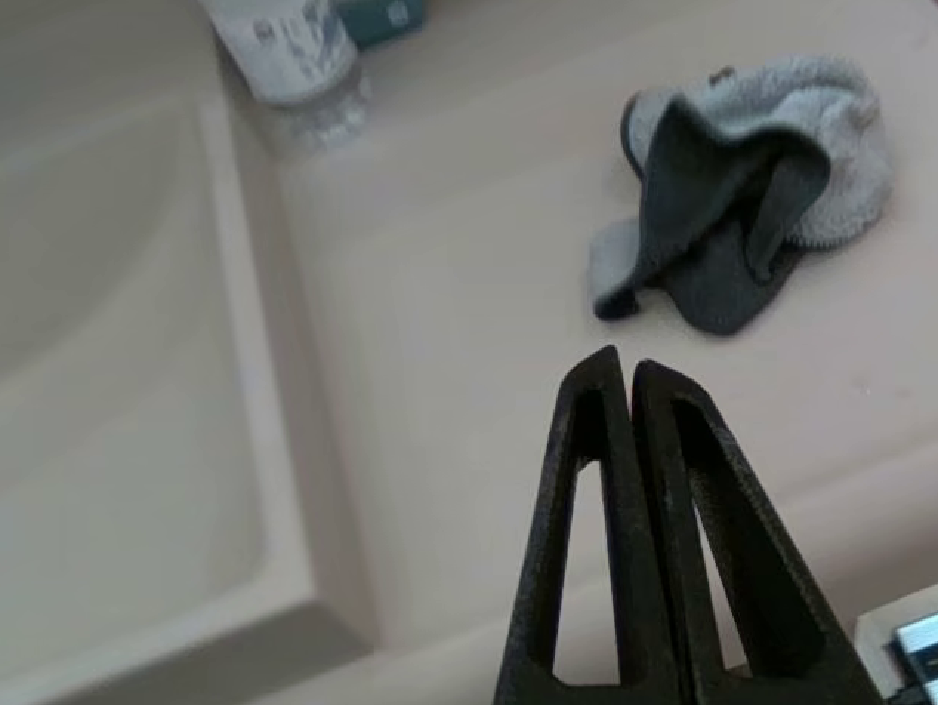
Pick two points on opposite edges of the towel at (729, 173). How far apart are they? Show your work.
Physical size ≈ 10.3 cm
Edges: (711, 77), (757, 312)
Apparent size = √((757 − 711)² + (312 − 77)²) = 239 px
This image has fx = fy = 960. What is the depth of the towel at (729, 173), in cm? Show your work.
Depth = focal length × physical size ÷ apparent size = 960 × 10.3 ÷ 239 = 41.4 cm
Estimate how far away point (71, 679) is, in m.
0.333
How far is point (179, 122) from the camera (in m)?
0.538
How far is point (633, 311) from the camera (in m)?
0.441
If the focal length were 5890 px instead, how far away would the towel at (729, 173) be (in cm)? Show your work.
Depth = focal length × physical size ÷ apparent size = 5890 × 10.3 ÷ 239 = 253.8 cm
